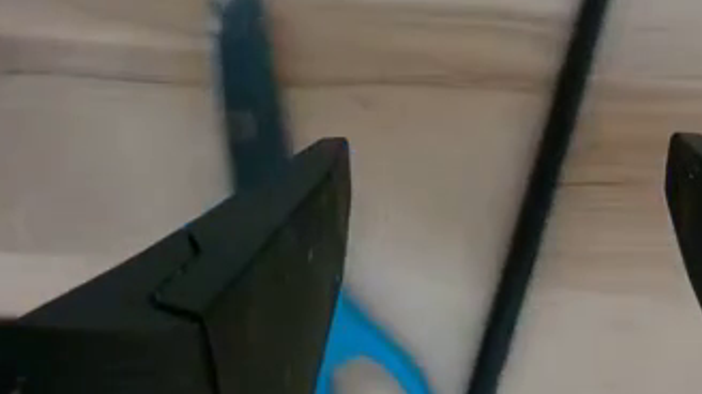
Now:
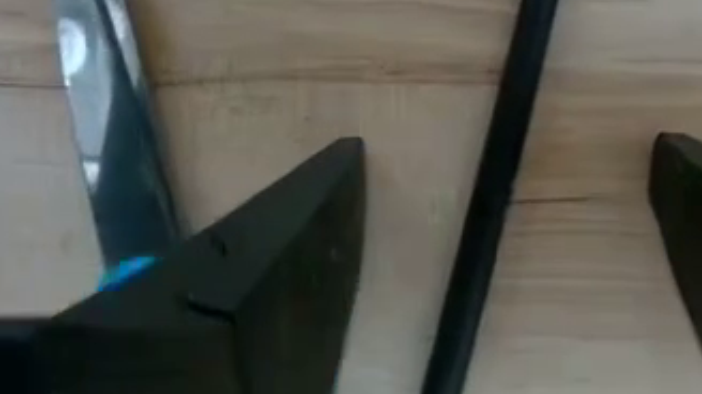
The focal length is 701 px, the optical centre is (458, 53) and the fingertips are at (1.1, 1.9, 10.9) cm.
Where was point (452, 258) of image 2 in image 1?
[511, 230]
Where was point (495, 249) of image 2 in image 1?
[544, 224]
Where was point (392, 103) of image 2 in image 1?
[468, 105]
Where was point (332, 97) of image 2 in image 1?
[421, 99]
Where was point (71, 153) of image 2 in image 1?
[210, 138]
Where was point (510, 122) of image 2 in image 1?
[560, 123]
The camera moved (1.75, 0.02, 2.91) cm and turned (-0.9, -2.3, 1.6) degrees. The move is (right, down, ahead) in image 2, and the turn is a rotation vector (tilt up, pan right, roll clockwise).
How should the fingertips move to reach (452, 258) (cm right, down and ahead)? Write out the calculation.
In image 1: (511, 230)
Lens distortion: small
Corrected for the turn = (511, 230) rotated by (0.9, 2.3, -1.6) degrees = (544, 217)
Shift in x = 544 - 452 = 92 px
Pixels from centre = 544 - 458 = 86 px
Depth = (focal length * move right - pixels from centre * move ahead) / shift = (701 * 1.75 - 86 * 2.91) / 92 = (1226.75 - 250.26) / 92 = 976.49 / 92 = 10.6 cm
Right of the camera = (x - centre x) * depth / focal length = (452 - 458) * 10.6 / 701 = -0.1 cm
Down from the camera = (y - centre y) * depth / focal length = (258 - 53) * 10.6 / 701 = 3.1 cm
Offset = (right, down, depth) - fingertips = (-0.1, 3.1, 10.6) - (1.1, 1.9, 10.9) = (-1.2, 1.2, -0.3) cm
Is that point where the fingertips would close? maybe
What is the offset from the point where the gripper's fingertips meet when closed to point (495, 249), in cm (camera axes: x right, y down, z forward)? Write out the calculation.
In image 1: (544, 224)
Lens distortion: small
Corrected for the turn = (544, 224) rotated by (0.9, 2.3, -1.6) degrees = (577, 210)
Shift in x = 577 - 495 = 82 px
Pixels from centre = 577 - 458 = 119 px
Depth = (focal length * move right - pixels from centre * move ahead) / shift = (701 * 1.75 - 119 * 2.91) / 82 = (1226.75 - 346.29) / 82 = 880.46 / 82 = 10.7 cm
Right of the camera = (x - centre x) * depth / focal length = (495 - 458) * 10.7 / 701 = 0.6 cm
Down from the camera = (y - centre y) * depth / focal length = (249 - 53) * 10.7 / 701 = 3.0 cm
Offset = (right, down, depth) - fingertips = (0.6, 3.0, 10.7) - (1.1, 1.9, 10.9) = (-0.5, 1.1, -0.2) cm
Is that point where the fingertips would close? maybe
